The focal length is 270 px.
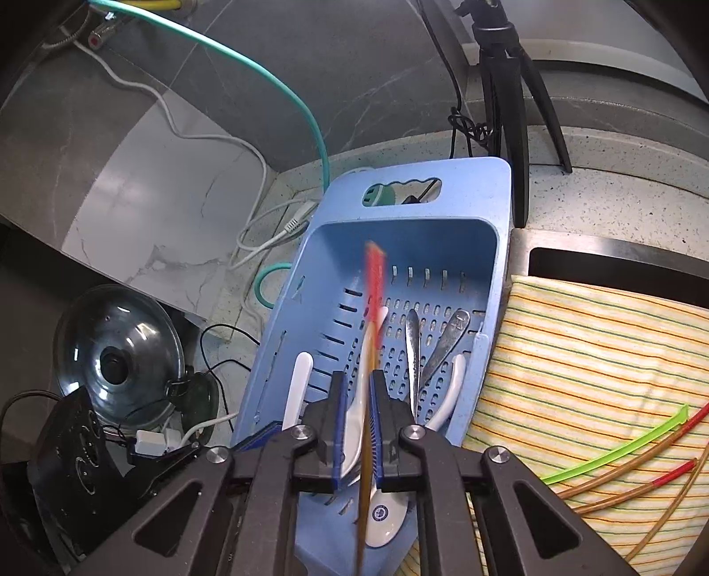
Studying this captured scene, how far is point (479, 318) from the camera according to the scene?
20.8cm

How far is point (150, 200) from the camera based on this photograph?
288mm

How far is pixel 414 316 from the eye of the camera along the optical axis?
9.57 inches

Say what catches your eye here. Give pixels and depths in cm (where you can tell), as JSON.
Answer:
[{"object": "striped cloth", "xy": [598, 345]}, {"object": "blue emblem", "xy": [383, 514], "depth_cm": 16.6}, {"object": "red-tipped chopstick", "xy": [374, 283]}]

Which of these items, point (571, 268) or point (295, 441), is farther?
point (571, 268)

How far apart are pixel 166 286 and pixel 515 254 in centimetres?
44.3

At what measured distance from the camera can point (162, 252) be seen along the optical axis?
12.63 inches

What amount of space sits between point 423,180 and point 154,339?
1.762 feet

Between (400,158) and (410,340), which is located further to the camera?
(400,158)

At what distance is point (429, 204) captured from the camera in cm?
18.7

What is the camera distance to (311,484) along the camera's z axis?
6.5 centimetres

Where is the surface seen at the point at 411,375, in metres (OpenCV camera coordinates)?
(0.046, 0.055, 0.220)

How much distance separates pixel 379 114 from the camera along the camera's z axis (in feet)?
0.88

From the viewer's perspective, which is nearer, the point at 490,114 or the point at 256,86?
the point at 490,114

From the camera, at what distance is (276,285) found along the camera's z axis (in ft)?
1.30

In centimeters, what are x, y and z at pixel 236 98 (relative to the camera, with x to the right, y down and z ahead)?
(-16.9, -29.9, 27.5)

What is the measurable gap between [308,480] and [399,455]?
28mm

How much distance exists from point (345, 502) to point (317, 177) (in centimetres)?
45.0
